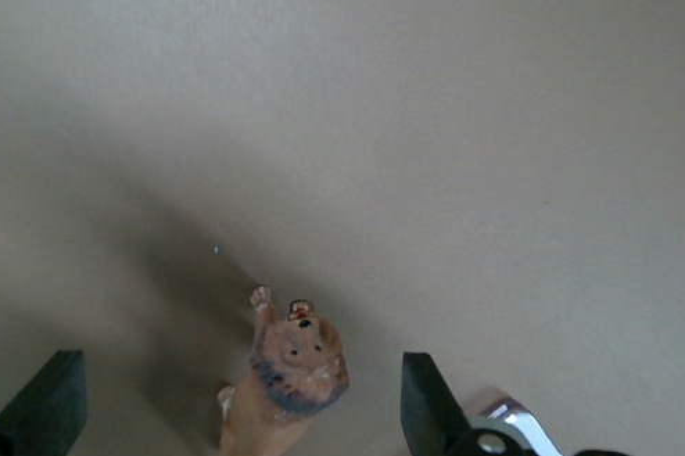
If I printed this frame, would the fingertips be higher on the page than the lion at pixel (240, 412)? Yes.
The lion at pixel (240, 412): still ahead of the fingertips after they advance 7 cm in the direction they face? No.
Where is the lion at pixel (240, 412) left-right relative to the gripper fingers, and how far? 0.5 cm to the left.
